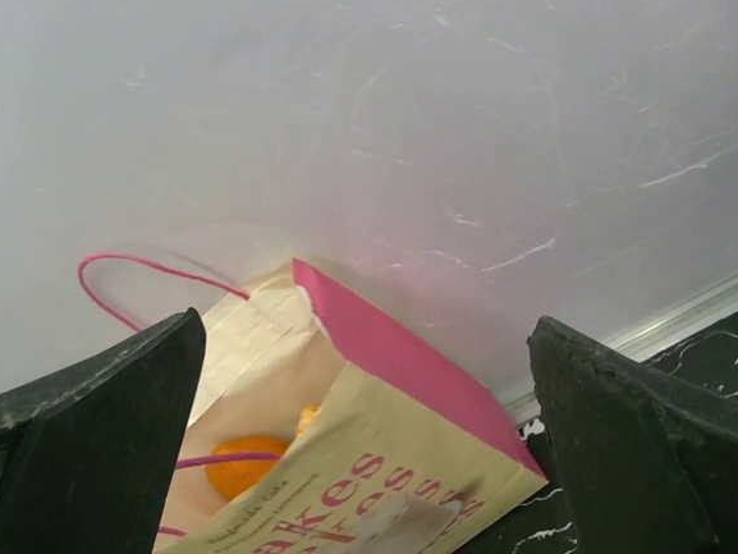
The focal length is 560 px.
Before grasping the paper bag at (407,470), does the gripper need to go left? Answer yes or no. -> No
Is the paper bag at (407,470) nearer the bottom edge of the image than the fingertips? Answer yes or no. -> Yes
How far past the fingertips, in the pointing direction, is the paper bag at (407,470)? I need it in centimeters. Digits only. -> 3.4
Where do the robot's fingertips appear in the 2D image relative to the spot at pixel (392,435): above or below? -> Above
